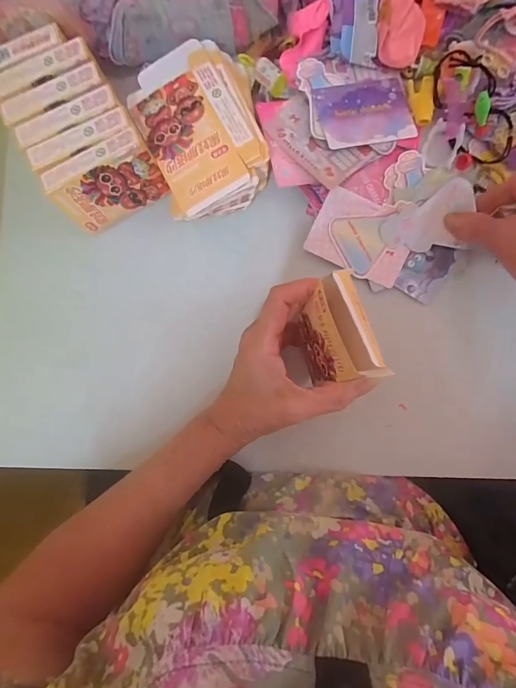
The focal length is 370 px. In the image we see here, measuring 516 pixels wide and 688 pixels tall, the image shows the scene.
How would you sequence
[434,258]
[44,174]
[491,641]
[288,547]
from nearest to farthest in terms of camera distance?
[491,641] < [288,547] < [44,174] < [434,258]

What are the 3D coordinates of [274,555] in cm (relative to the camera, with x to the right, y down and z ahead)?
(1.0, 13.1, 23.2)

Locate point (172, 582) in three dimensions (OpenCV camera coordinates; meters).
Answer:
(-0.050, 0.139, 0.217)

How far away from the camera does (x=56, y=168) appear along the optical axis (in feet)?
0.979

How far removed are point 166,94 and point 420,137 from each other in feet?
0.759

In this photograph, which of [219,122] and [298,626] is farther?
[219,122]

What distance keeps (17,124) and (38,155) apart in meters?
0.033

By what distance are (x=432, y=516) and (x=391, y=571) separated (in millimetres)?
94

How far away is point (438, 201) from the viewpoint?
32.1cm

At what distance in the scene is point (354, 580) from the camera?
0.228 metres

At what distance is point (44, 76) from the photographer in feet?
1.015

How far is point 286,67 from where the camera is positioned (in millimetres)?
348

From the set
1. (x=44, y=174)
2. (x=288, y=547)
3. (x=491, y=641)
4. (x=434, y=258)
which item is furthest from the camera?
(x=434, y=258)

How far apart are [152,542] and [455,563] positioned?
22.4cm

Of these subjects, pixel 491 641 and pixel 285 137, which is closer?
pixel 491 641

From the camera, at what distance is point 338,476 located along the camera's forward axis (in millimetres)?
315

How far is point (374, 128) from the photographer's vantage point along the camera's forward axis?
0.336 metres

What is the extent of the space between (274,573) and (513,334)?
0.921 feet

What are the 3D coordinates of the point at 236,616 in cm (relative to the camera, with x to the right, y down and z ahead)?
(-1.1, 13.8, 18.9)

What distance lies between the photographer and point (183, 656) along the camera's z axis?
0.557 ft

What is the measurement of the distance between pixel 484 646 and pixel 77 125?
17.14 inches

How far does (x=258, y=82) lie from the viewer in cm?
35.9
